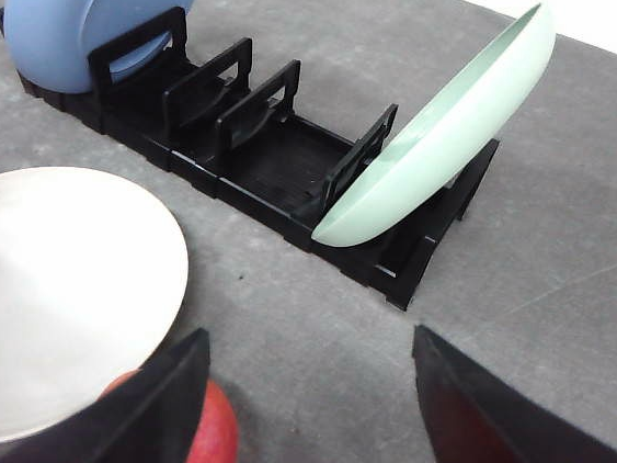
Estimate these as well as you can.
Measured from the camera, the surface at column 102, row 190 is 37 cm away.
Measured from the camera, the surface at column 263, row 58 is 54 cm away.
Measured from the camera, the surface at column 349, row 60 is 55 cm away.
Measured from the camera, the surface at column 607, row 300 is 37 cm away.
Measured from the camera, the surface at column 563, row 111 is 52 cm away.
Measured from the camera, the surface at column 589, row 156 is 48 cm away.
